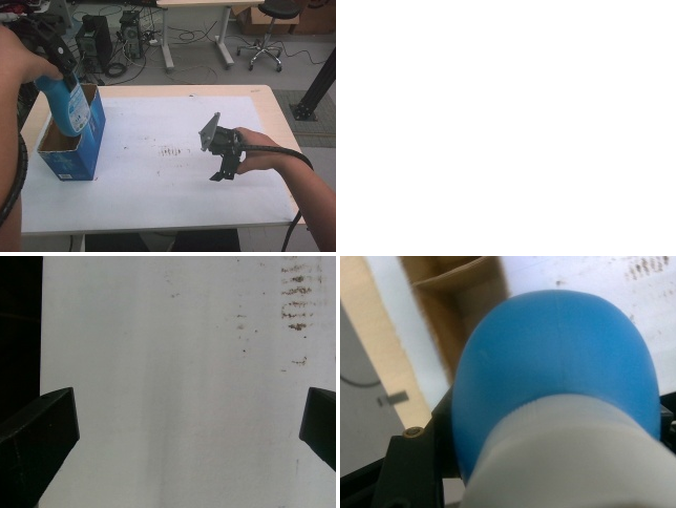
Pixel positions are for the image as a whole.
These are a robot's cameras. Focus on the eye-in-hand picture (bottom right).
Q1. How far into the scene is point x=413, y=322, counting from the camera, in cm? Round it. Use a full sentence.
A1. In camera coordinates, point x=413, y=322 has a depth of 43 cm.

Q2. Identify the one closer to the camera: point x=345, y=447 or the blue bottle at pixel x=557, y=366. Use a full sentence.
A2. Of point x=345, y=447 and the blue bottle at pixel x=557, y=366, the shallower in depth is the blue bottle at pixel x=557, y=366.

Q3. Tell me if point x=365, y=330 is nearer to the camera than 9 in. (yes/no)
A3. no

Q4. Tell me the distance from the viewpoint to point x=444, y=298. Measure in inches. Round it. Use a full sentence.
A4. The camera is separated from point x=444, y=298 by 14 in.

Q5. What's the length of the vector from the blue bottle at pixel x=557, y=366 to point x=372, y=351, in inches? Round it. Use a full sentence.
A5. The blue bottle at pixel x=557, y=366 and point x=372, y=351 are 19 in apart.

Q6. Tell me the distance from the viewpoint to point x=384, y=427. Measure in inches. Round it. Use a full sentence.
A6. Point x=384, y=427 sits 50 in from the camera.

